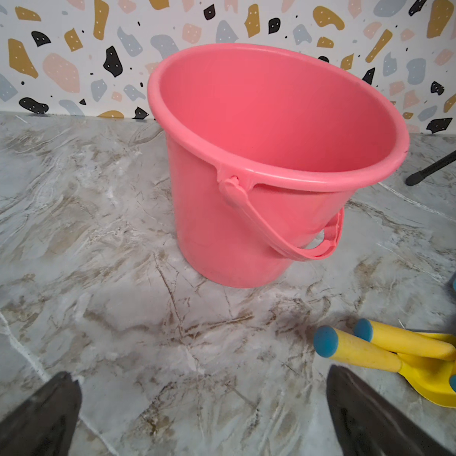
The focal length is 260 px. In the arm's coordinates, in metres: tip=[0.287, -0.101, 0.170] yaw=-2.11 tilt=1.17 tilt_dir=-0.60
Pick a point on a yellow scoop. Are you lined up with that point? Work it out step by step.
Yellow scoop: pixel (426, 372)
Spot straight below the gripper: (177, 429)
Error right in the image ≈ 0.254 m
Error up in the image ≈ 0.047 m
Image right, in the arm's axes = (cos(yaw), sin(yaw)) = (cos(-2.11), sin(-2.11)) = (-0.513, -0.858)
Image up, in the arm's axes = (-sin(yaw), cos(yaw)) = (0.858, -0.513)
Move = error right × image right + error up × image up = 0.254 × (-0.513, -0.858) + 0.047 × (0.858, -0.513) = (-0.090, -0.242) m
Goal = tip + move = (0.287, -0.101) + (-0.090, -0.242) = (0.197, -0.343) m
Distance to move = √((-0.090)² + (-0.242)²) = 0.258 m
Lined up (within 0.02 m)? 0.258 ≥ 0.02, so no
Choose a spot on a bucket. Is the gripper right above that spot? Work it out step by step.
Bucket: pixel (282, 132)
Spot straight below the gripper: (177, 429)
Error right in the image ≈ 0.102 m
Error up in the image ≈ 0.271 m
Image right, in the arm's axes = (cos(yaw), sin(yaw)) = (cos(-2.11), sin(-2.11)) = (-0.513, -0.858)
Image up, in the arm's axes = (-sin(yaw), cos(yaw)) = (0.858, -0.513)
Move = error right × image right + error up × image up = 0.102 × (-0.513, -0.858) + 0.271 × (0.858, -0.513) = (0.180, -0.227) m
Goal = tip + move = (0.287, -0.101) + (0.180, -0.227) = (0.467, -0.328) m
Distance to move = √(0.180² + (-0.227)²) = 0.290 m
Lined up (within 0.02 m)? 0.290 ≥ 0.02, so no
